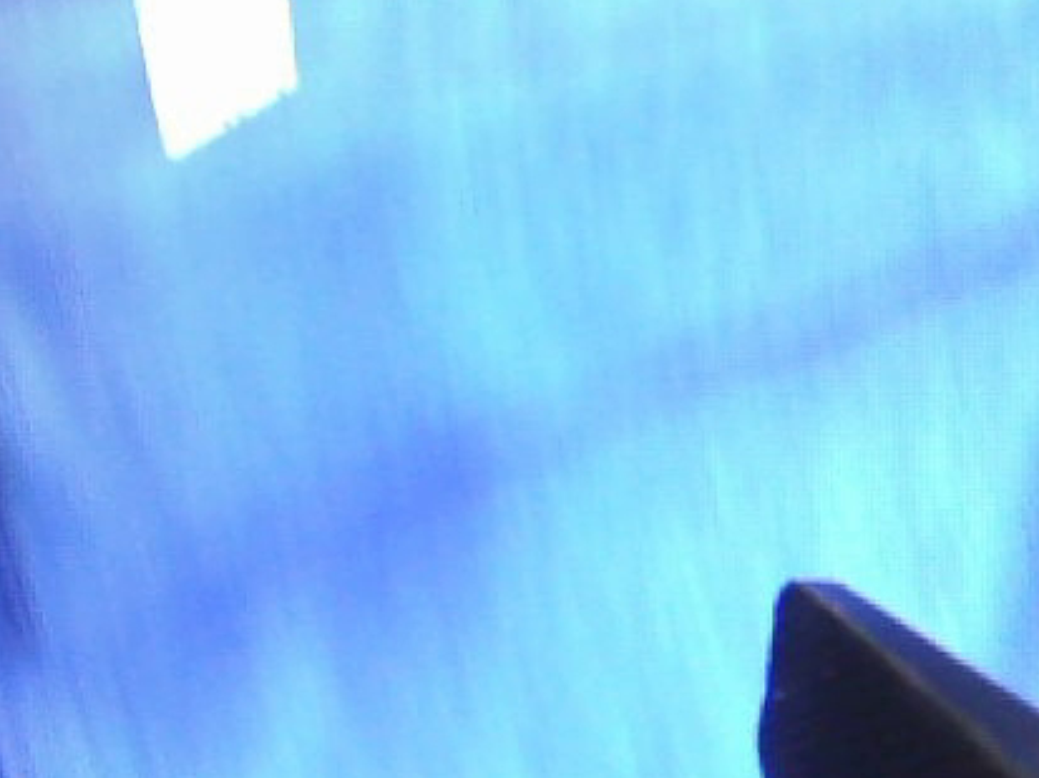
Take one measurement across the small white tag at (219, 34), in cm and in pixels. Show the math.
Actual size ≈ 2.7 cm
Endpoints: (141, 47), (290, 24)
Size in pixels = sqrt((290 - 141)^2 + (47 - 24)^2) = 151 px
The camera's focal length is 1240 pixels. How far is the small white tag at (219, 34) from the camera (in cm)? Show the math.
Distance from the camera = focal length * actual size / size in pixels = 1240 * 2.7 / 151 = 22.2 cm
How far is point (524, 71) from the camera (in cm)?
23.5
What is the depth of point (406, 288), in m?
0.219
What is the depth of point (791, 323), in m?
0.250
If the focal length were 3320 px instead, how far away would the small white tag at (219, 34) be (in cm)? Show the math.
Distance from the camera = focal length * actual size / size in pixels = 3320 * 2.7 / 151 = 59.4 cm
